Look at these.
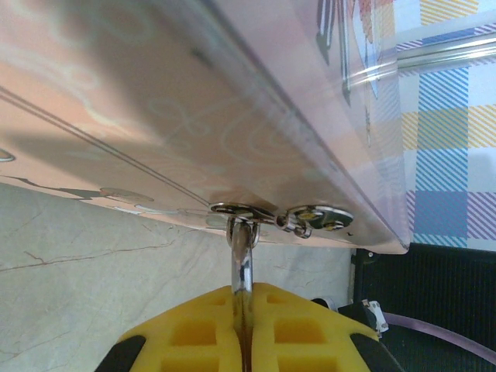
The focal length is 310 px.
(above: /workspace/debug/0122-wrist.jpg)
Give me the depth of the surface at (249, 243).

Approximately 3.2 in.

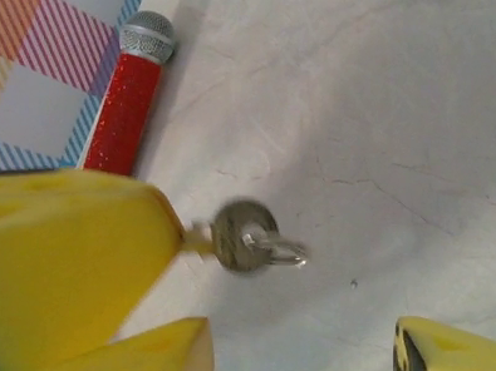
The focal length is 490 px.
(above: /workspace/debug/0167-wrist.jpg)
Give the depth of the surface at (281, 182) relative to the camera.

Somewhere near 13.2 in.

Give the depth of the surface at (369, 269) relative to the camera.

It's about 10.7 in away.

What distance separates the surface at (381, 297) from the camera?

That's 10.3 in.

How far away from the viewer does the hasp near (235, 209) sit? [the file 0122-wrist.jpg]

I'd say 3.4 in.

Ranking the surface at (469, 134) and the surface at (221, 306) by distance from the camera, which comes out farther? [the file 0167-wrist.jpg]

The surface at (221, 306).

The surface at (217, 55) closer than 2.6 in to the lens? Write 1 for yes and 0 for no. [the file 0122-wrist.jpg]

1

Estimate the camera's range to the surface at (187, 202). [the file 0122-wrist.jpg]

Around 3.8 in.

